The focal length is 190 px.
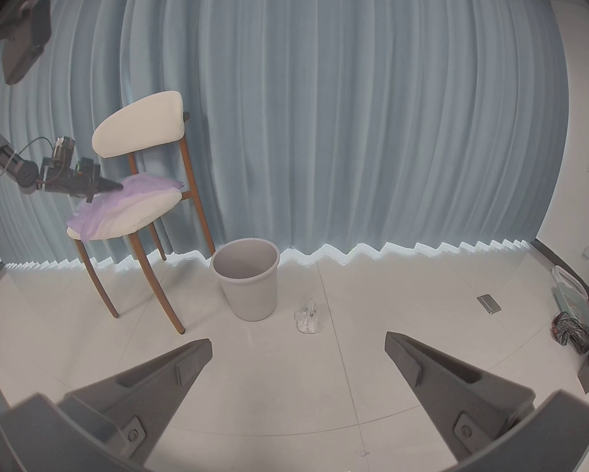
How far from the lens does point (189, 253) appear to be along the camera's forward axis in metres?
1.022

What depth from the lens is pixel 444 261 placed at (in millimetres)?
927

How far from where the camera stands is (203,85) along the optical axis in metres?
0.539

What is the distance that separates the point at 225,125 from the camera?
66.4cm

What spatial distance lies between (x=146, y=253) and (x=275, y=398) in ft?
3.381

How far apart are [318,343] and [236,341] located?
0.939ft

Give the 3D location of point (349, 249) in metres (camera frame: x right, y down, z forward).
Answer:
(0.282, 0.066, 0.941)

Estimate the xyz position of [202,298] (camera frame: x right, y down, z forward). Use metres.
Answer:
(-0.401, 0.265, 0.744)

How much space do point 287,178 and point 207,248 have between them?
0.527 metres

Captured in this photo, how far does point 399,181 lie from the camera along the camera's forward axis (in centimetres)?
77.9

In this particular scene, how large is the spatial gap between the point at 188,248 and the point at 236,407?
2.751 feet

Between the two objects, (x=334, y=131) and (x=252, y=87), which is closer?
(x=252, y=87)

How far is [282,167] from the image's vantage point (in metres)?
0.789

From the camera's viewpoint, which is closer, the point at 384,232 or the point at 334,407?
the point at 334,407

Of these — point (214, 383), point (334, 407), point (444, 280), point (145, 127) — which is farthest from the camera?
point (444, 280)

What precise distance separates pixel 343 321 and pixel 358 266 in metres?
0.351

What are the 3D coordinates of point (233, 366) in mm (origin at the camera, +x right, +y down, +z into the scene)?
(-199, 407, 504)

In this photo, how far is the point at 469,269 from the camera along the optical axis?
85.6 centimetres

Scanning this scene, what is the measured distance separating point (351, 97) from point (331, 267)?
762 mm

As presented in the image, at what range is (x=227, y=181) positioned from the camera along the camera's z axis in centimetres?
77.0

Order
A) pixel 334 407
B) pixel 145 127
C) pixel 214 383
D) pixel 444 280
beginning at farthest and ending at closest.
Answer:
pixel 444 280 → pixel 145 127 → pixel 214 383 → pixel 334 407

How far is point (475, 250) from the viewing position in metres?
1.011
